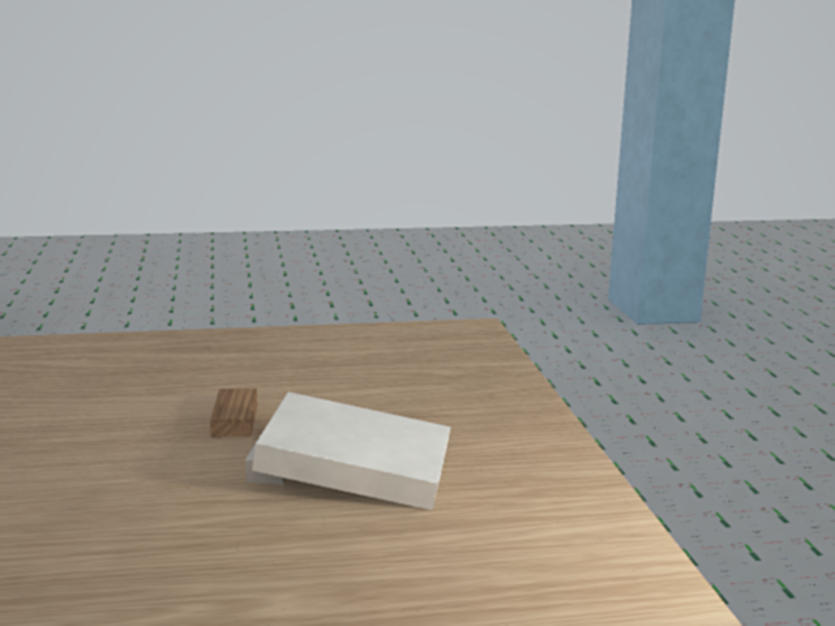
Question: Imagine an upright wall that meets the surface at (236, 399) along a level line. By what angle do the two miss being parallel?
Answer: About 90°.

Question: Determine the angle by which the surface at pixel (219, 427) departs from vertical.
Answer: About 0°.

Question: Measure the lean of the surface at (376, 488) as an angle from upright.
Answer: About 0°.

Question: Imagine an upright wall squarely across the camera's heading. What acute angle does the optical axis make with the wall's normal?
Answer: About 18°.

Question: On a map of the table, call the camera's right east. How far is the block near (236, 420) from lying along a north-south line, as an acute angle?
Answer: About 4°.

